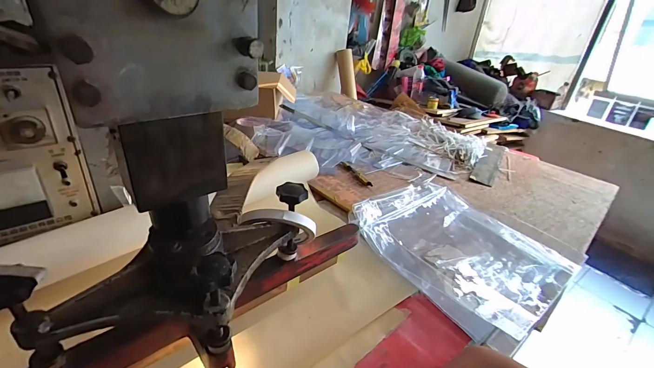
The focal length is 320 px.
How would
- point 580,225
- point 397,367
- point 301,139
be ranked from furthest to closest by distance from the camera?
point 301,139
point 580,225
point 397,367

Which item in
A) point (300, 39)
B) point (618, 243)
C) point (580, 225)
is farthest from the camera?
point (618, 243)

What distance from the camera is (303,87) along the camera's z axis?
1692 mm

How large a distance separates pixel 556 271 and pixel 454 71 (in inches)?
71.21

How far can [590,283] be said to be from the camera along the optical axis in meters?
1.690

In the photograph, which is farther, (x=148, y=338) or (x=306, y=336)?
(x=306, y=336)

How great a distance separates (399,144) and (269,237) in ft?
2.391

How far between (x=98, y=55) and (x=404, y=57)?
2084mm

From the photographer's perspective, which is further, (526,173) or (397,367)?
(526,173)

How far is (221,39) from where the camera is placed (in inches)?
8.60

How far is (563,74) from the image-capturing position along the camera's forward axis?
2.091 m

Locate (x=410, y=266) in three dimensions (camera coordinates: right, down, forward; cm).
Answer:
(13.5, 13.4, 52.7)

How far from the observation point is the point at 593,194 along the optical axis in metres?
0.845

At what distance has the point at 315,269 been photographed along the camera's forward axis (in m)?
0.475

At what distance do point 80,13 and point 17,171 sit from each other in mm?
338

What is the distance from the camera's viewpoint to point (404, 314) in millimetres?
459

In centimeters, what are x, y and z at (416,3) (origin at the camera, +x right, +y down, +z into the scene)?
(56.4, -113.5, 203.8)

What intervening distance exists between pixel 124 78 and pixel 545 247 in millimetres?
675

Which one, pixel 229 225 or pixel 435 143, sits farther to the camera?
pixel 435 143

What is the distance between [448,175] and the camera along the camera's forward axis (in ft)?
2.802

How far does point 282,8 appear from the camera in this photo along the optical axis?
1434 mm

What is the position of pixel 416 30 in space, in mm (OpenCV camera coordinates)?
(585, -1001, 2112)

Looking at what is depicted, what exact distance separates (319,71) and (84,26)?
5.275 ft
